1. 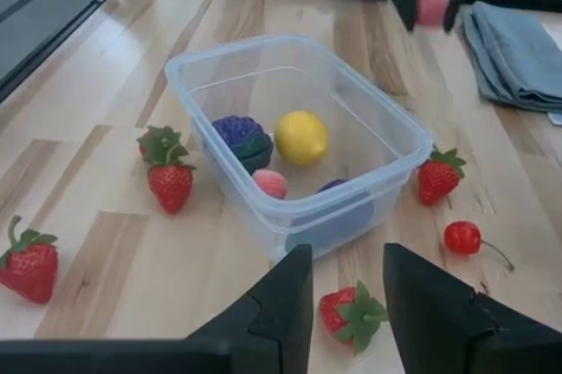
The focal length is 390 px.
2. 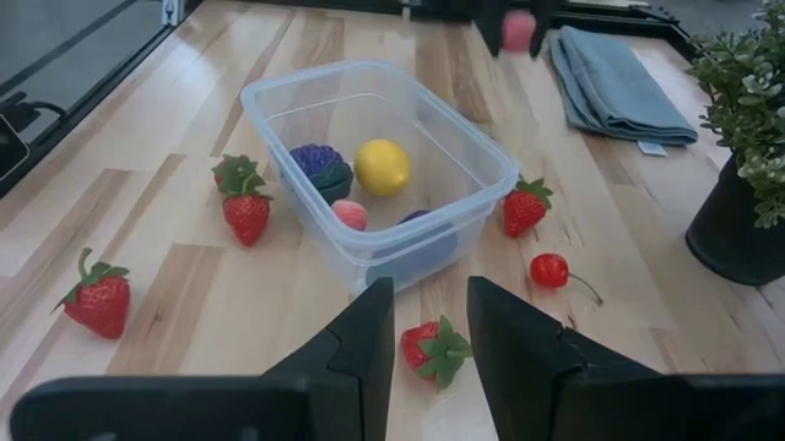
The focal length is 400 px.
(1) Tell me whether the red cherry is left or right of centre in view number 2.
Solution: right
